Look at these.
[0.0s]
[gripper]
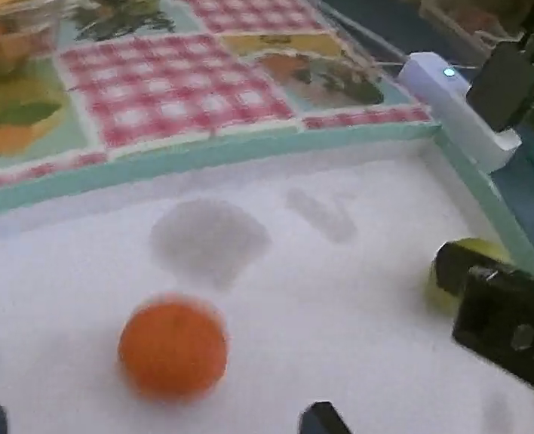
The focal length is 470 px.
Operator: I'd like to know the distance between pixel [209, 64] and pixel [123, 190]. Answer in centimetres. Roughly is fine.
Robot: 15 centimeters
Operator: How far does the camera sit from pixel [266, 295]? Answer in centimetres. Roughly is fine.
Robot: 20 centimeters
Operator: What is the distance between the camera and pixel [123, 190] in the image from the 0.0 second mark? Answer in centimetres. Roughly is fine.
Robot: 20 centimeters
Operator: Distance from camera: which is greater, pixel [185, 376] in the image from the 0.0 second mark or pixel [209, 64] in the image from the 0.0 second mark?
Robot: pixel [209, 64] in the image from the 0.0 second mark
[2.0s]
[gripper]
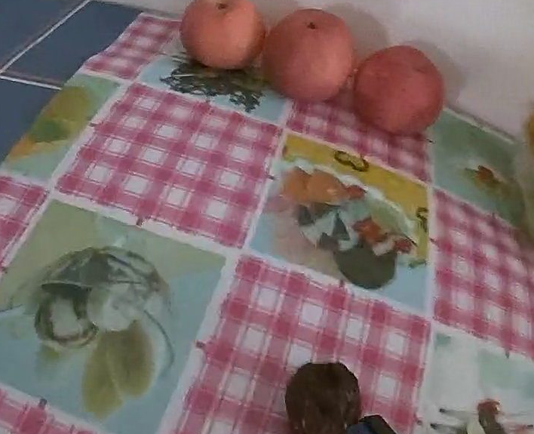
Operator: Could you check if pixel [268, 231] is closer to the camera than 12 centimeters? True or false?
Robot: false
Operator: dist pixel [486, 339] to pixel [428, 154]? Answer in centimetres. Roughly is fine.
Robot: 17 centimeters
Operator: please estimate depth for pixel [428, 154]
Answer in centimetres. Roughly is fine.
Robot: 37 centimeters
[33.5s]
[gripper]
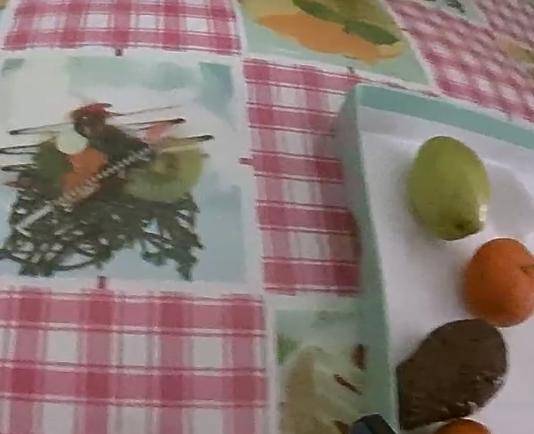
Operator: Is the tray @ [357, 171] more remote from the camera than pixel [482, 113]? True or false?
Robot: false
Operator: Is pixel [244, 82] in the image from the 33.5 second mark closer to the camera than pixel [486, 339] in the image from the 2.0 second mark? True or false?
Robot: true
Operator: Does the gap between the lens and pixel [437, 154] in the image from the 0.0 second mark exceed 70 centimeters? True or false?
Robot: false
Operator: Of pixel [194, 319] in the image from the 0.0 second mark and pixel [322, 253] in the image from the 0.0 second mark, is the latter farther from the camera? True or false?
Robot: true
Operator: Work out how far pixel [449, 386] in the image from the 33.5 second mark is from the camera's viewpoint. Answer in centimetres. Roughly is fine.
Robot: 15 centimeters
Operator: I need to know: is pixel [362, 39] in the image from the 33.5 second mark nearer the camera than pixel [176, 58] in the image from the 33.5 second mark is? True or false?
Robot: false
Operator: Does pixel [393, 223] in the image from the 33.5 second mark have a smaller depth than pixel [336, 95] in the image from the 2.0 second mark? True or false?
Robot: true
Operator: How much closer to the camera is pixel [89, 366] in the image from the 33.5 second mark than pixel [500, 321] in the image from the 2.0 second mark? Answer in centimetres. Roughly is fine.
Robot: 13 centimeters
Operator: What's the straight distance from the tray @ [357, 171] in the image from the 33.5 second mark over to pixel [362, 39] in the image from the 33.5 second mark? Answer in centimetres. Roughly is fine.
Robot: 12 centimeters
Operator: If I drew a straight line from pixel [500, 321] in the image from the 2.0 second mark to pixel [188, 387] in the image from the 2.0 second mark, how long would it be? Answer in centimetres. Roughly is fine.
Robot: 21 centimeters
